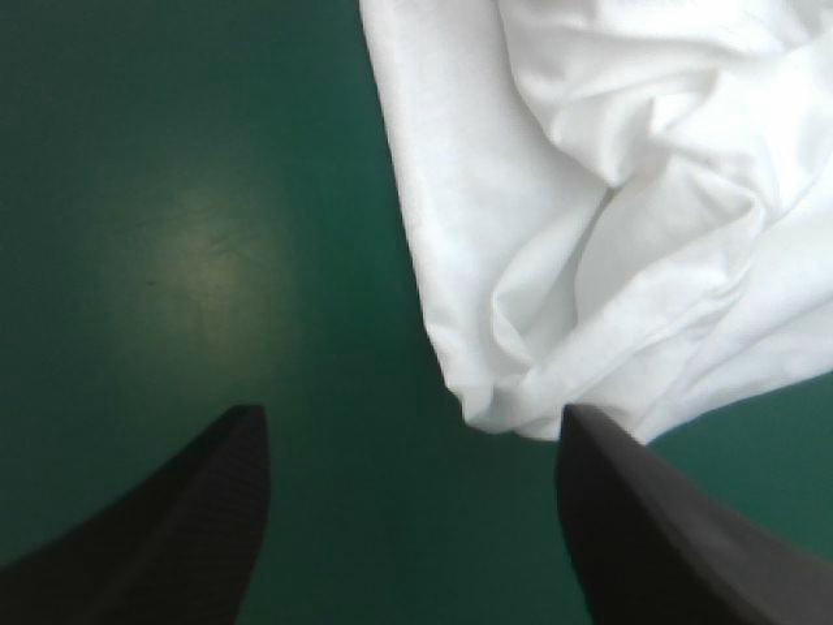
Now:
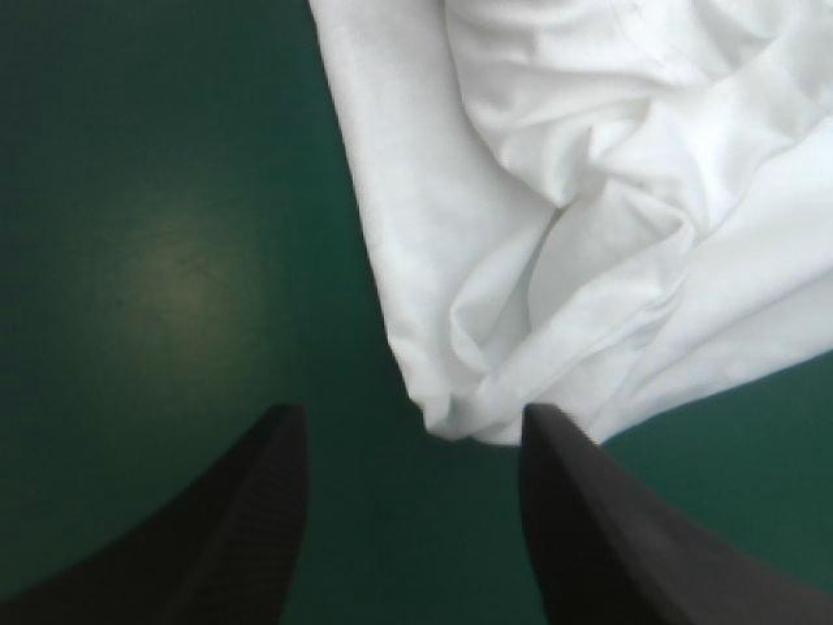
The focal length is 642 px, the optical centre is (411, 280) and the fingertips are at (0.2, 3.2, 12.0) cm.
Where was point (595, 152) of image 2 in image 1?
[656, 127]
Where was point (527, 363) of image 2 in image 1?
[577, 354]
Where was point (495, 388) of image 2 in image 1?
[541, 380]
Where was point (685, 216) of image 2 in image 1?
[756, 196]
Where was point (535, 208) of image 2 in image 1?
[586, 188]
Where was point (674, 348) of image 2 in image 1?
[734, 340]
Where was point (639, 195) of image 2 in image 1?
[705, 174]
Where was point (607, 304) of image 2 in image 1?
[666, 291]
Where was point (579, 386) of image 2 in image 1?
[632, 380]
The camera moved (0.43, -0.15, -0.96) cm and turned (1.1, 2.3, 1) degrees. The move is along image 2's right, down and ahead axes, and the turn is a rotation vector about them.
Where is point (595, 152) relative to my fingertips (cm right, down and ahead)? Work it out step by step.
Same point in image 1: (656, 127)
Lens distortion: small
Without the rotation = (656, 127) rotated by (-1.1, -2.3, -1) degrees = (623, 138)
Parallax in x = 623 − 595 = 28 px
Pixels from centre = 623 − 411 = 212 px
Depth = (focal length × move right − pixels from centre × move ahead) ÷ parallax = (642 × 0.43 − 212 × (-0.96)) ÷ 28 = (276.06 − (-203.52)) ÷ 28 = 479.58 ÷ 28 = 17.1 cm
Right of the camera = (x − centre x) × depth ÷ focal length = (595 − 411) × 17.1 ÷ 642 = 4.9 cm
Down from the camera = (y − centre y) × depth ÷ focal length = (152 − 280) × 17.1 ÷ 642 = -3.4 cm
Offset = (right, down, depth) − fingertips = (4.9, -3.4, 17.1) − (0.2, 3.2, 12.0) = (4.7, -6.6, 5.1) cm
If I closed now, would that point be between the fingertips? no
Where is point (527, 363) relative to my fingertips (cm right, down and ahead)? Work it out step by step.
Same point in image 1: (577, 354)
Lens distortion: small
Without the rotation = (577, 354) rotated by (-1.1, -2.3, -1) degrees = (551, 363)
Parallax in x = 551 − 527 = 24 px
Pixels from centre = 551 − 411 = 140 px
Depth = (focal length × move right − pixels from centre × move ahead) ÷ parallax = (642 × 0.43 − 140 × (-0.96)) ÷ 24 = (276.06 − (-134.4)) ÷ 24 = 410.46 ÷ 24 = 17.1 cm
Right of the camera = (x − centre x) × depth ÷ focal length = (527 − 411) × 17.1 ÷ 642 = 3.1 cm
Down from the camera = (y − centre y) × depth ÷ focal length = (363 − 280) × 17.1 ÷ 642 = 2.2 cm
Offset = (right, down, depth) − fingertips = (3.1, 2.2, 17.1) − (0.2, 3.2, 12.0) = (2.9, -1.0, 5.1) cm
If I closed now, would that point be between the fingertips? no
